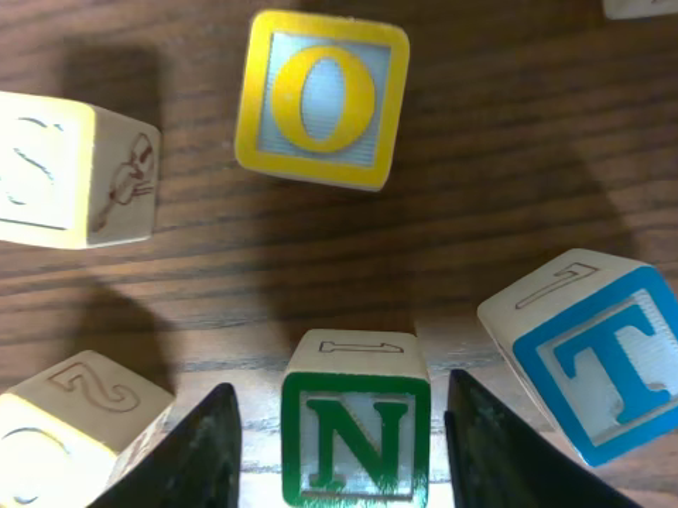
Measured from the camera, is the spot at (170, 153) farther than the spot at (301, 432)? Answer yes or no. Yes
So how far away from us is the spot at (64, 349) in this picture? 5.0 inches
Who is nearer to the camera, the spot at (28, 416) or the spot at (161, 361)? The spot at (28, 416)
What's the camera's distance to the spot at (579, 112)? 4.4 inches
